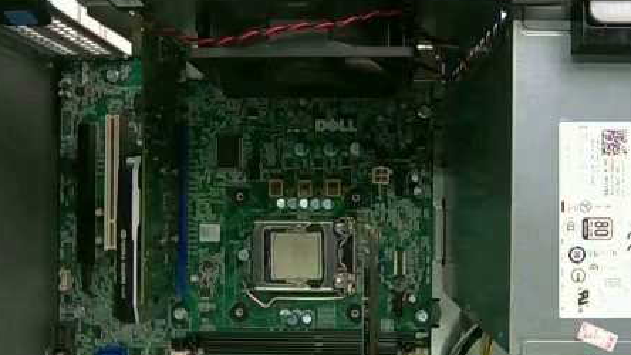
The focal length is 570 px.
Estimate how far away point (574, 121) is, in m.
0.221
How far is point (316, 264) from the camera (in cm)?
35.8
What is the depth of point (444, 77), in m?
0.335
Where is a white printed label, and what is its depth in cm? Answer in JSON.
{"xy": [610, 162], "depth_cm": 22.1}
